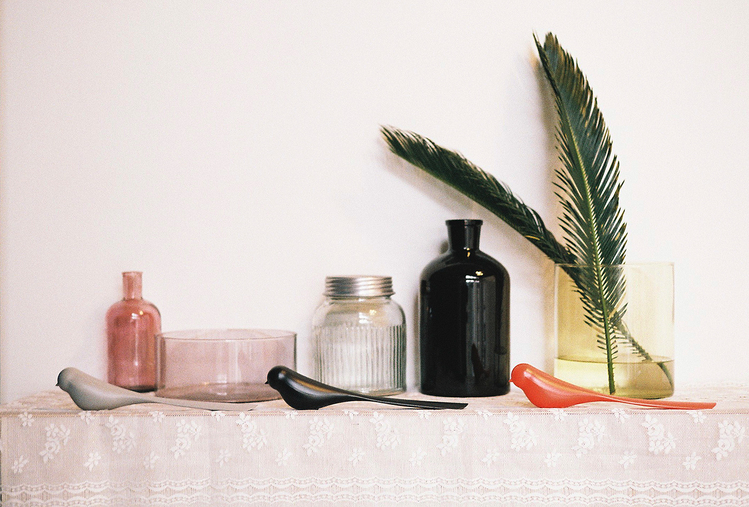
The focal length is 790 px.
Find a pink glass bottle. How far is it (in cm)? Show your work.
Pixel: (132, 337)
Edges: (132, 271), (132, 389)
Size in pixels = 389 - 271 = 118 px
True size ~ 12.7 cm
Distance = focal length * true size / size in pixels = 790 * 12.7 / 118 = 85.0 cm
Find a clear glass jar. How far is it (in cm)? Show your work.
Pixel: (360, 336)
Edges: (350, 276), (371, 393)
Size in pixels = sqrt((371 - 350)**2 + (393 - 276)**2) = 119 px
True size ~ 12.4 cm
Distance = focal length * true size / size in pixels = 790 * 12.4 / 119 = 82.3 cm
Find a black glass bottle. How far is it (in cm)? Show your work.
Pixel: (464, 319)
Edges: (464, 220), (464, 396)
Size in pixels = 396 - 220 = 176 px
True size ~ 18.1 cm
Distance = focal length * true size / size in pixels = 790 * 18.1 / 176 = 81.2 cm
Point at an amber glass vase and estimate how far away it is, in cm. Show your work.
Pixel: (626, 333)
Edges: (619, 394), (621, 264)
Size in pixels = sqrt((621 - 619)**2 + (394 - 264)**2) = 130 px
True size ~ 13.3 cm
Distance = focal length * true size / size in pixels = 790 * 13.3 / 130 = 80.8 cm
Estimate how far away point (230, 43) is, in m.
0.90
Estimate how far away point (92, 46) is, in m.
0.90
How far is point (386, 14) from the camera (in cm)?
90.7
